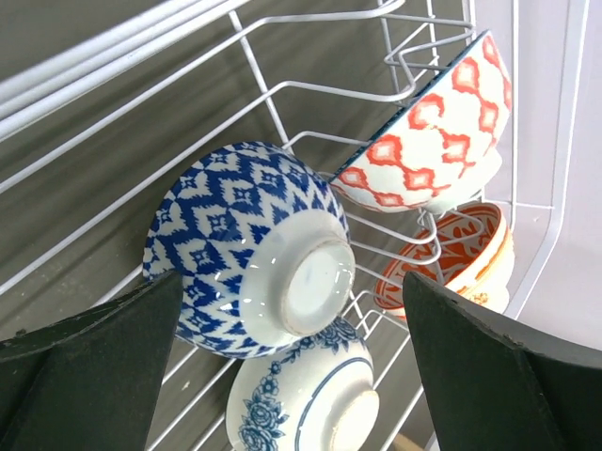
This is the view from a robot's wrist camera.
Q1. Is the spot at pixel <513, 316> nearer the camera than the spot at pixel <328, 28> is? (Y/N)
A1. N

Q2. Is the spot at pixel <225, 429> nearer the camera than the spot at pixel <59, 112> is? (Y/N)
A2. N

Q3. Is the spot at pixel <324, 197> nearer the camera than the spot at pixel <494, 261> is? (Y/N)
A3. Y

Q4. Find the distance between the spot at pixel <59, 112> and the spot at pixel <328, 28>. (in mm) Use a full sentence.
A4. The spot at pixel <328, 28> lies at a distance from the spot at pixel <59, 112> of about 168 mm.

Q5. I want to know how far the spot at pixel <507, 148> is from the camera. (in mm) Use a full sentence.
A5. From the look of it, the spot at pixel <507, 148> is 430 mm from the camera.

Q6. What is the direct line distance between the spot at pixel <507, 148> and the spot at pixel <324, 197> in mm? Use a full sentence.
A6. Going straight from the spot at pixel <507, 148> to the spot at pixel <324, 197> covers 352 mm.

